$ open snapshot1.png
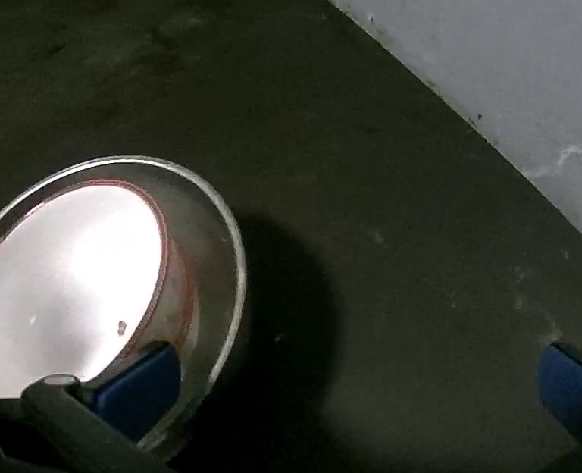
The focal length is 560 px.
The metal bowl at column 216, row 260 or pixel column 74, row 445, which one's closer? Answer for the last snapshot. pixel column 74, row 445
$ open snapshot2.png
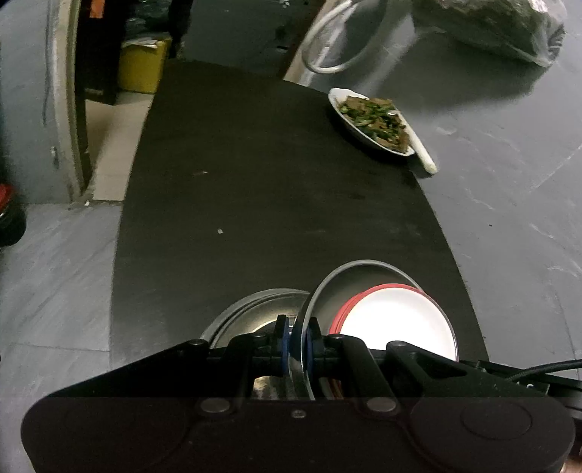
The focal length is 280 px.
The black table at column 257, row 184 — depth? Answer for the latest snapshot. about 33.2 cm
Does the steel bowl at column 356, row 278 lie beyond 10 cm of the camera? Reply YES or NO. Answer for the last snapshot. YES
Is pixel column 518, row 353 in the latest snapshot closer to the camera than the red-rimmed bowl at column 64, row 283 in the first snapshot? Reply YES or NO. NO
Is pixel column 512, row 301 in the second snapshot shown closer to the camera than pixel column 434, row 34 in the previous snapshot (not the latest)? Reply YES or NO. NO
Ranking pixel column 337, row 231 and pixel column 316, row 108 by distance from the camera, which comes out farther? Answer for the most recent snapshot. pixel column 316, row 108
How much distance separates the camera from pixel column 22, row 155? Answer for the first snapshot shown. about 32.1 cm
